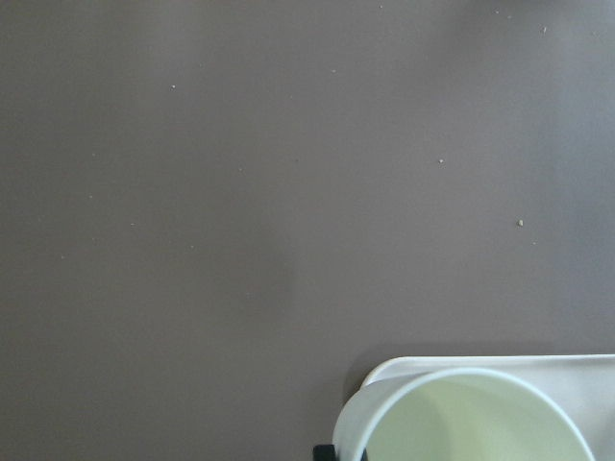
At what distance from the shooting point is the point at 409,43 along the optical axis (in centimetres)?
34.9

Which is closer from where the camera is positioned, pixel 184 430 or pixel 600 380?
pixel 184 430

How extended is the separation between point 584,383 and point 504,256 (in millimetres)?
114

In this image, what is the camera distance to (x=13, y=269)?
10.89 inches

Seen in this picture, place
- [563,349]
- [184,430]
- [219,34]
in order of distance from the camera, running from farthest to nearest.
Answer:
1. [563,349]
2. [219,34]
3. [184,430]

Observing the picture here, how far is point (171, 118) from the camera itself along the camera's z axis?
1.005 ft

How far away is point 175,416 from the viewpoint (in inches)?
11.16

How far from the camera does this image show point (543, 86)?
1.203 feet

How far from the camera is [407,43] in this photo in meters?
0.348

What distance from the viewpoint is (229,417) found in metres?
0.290

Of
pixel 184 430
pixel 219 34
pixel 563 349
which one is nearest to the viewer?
pixel 184 430

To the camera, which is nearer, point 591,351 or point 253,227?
point 253,227

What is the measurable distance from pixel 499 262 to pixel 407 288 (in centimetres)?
7.7

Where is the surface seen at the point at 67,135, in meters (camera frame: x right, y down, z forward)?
(-0.157, -0.064, 0.292)

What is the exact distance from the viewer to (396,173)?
333mm

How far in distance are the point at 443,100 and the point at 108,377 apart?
0.309 m

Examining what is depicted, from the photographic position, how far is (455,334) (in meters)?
0.326

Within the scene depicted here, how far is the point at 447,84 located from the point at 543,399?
9.47 inches

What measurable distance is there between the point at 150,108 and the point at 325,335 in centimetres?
19.6

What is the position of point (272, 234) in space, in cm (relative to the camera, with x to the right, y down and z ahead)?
(-2.5, 0.1, 31.0)

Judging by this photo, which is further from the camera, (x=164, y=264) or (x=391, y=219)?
(x=391, y=219)

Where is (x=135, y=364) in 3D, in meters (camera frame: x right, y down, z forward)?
(-0.109, 0.083, 0.283)

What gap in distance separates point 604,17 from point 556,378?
1.021ft
